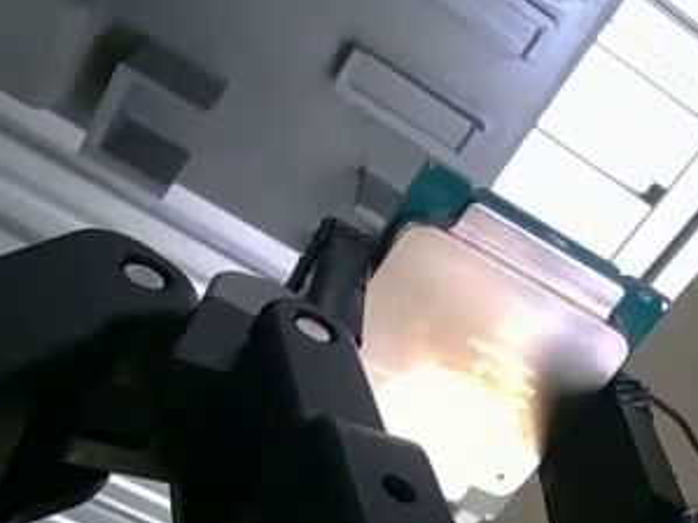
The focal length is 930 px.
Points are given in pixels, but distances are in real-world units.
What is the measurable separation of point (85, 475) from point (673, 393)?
136.4 centimetres

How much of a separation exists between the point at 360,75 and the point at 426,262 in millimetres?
227

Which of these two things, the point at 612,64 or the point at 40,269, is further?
the point at 612,64

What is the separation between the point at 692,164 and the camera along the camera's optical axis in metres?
0.372

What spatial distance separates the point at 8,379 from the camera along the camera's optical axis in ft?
0.278

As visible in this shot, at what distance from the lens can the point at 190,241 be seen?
0.403 m

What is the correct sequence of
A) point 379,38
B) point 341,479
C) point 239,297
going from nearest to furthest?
1. point 341,479
2. point 239,297
3. point 379,38

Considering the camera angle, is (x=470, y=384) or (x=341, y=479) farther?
(x=470, y=384)

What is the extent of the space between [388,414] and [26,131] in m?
0.284

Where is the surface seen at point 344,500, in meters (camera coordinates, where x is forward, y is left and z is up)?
(0.080, 0.000, -0.021)

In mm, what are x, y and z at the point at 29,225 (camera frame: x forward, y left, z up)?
(406, 133, 14)

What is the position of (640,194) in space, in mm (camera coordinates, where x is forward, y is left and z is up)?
(381, -122, 28)

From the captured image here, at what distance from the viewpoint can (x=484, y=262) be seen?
13.5 centimetres

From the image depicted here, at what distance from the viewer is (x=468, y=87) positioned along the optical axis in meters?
0.357

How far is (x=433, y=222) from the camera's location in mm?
133

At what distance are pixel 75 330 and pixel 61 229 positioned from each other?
325 mm

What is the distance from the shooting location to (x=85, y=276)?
0.338 feet

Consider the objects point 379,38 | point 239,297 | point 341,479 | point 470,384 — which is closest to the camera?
point 341,479

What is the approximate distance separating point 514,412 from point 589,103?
24.5 centimetres

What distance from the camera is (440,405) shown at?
146 mm

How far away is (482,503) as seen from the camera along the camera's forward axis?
15.7cm
